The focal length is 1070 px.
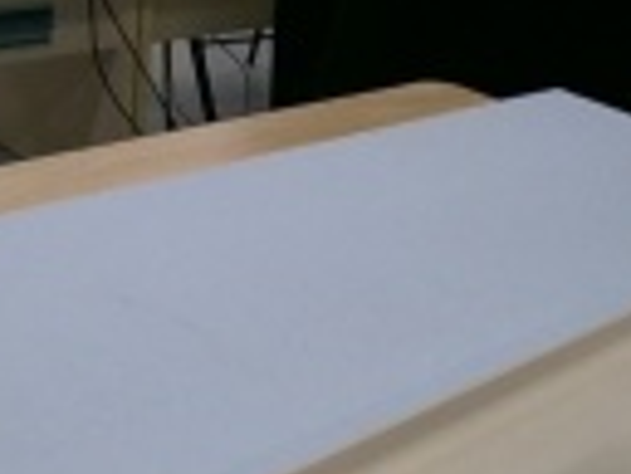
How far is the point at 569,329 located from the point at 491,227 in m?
0.099

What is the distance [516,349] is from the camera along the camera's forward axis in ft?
1.448

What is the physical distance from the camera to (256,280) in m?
0.462

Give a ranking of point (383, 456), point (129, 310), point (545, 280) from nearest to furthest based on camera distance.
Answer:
point (383, 456)
point (129, 310)
point (545, 280)

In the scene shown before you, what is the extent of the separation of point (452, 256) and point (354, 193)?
0.077 metres

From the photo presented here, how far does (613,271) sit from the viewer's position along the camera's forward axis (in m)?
0.524

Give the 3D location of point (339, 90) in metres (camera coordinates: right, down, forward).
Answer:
(0.029, -0.202, 1.522)

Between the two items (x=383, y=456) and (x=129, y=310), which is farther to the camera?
(x=129, y=310)

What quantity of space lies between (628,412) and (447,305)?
9.2 centimetres

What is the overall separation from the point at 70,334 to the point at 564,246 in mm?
259

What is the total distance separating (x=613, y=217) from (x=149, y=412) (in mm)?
315

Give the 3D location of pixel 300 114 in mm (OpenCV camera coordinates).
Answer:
(-12, -81, 728)

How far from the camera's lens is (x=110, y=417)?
354mm

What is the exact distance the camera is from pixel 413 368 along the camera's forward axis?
0.413m

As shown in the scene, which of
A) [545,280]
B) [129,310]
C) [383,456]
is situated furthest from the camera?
[545,280]

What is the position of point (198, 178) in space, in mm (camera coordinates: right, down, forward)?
(-62, -30, 555)

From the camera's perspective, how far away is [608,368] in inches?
16.98

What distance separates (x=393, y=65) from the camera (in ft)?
4.729

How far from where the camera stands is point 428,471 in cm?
35.2

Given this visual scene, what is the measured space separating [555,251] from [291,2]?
3.646 feet

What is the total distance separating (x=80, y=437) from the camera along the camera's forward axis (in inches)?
13.45
